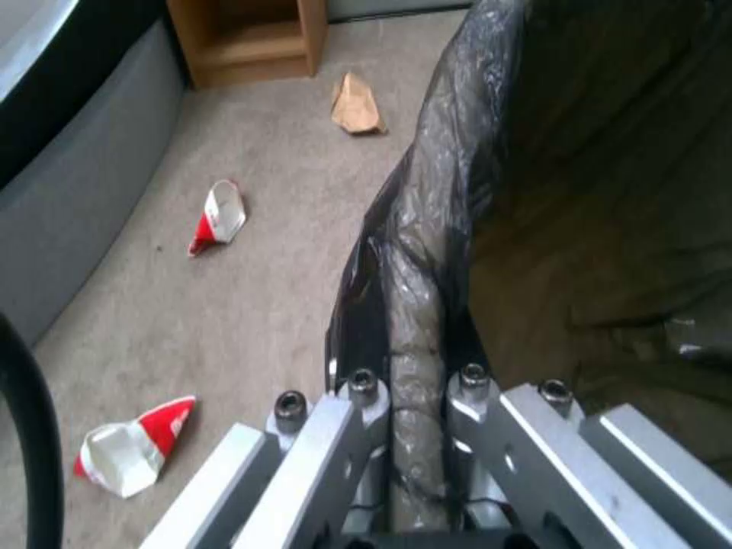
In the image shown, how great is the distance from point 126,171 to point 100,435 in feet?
1.816

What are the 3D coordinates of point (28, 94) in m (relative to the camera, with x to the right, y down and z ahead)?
(-0.602, -0.253, 0.666)

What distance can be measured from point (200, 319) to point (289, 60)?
72.7 cm

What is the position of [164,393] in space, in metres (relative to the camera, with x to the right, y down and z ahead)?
(-0.333, 0.139, 0.623)

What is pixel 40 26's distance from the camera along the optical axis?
0.644 meters

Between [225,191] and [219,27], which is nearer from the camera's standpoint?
[225,191]

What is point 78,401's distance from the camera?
62.8cm

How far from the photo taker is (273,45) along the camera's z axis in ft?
3.779

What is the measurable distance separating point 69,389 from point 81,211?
11.20 inches

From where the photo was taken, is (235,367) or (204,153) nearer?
(235,367)

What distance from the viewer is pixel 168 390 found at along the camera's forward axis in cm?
62.4

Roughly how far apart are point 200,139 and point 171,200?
0.636ft

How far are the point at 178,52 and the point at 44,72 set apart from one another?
0.444 meters

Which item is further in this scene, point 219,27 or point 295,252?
point 219,27

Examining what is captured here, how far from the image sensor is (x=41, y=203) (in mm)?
682

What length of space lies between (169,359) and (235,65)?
2.605 ft

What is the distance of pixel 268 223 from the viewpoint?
0.806 metres

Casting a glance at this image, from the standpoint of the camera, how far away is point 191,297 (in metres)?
0.725

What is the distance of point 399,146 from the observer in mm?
902

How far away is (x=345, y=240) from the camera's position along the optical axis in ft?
2.474

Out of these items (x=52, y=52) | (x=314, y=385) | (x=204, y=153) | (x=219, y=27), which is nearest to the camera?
(x=314, y=385)

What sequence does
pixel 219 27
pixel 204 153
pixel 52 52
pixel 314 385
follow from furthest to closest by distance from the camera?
pixel 219 27 > pixel 204 153 > pixel 52 52 > pixel 314 385

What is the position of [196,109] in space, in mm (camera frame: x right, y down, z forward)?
(-501, -388, 1113)
